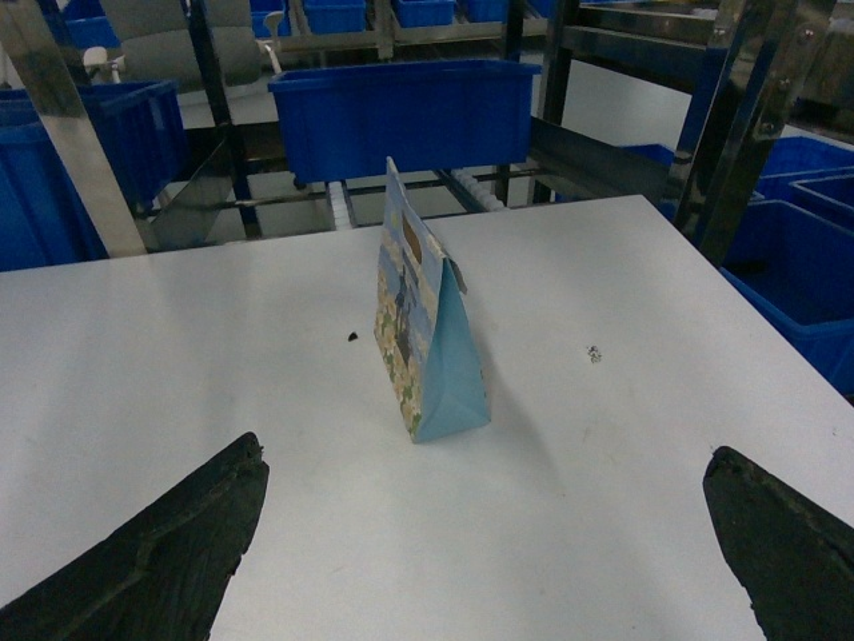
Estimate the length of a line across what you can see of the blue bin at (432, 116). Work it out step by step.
True size ≈ 44.2 cm
Opposite edges: (281, 128), (529, 109)
Size in pixels = sqrt((529 - 281)^2 + (128 - 109)^2) = 249 px
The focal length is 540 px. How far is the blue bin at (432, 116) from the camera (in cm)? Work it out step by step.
Depth = focal length * true size / size in pixels = 540 * 44.2 / 249 = 95.9 cm
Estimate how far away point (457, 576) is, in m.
0.300
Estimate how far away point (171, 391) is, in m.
0.409
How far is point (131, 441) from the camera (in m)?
0.376
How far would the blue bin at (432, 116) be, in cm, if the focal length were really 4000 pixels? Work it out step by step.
Depth = focal length * true size / size in pixels = 4000 * 44.2 / 249 = 710.0 cm
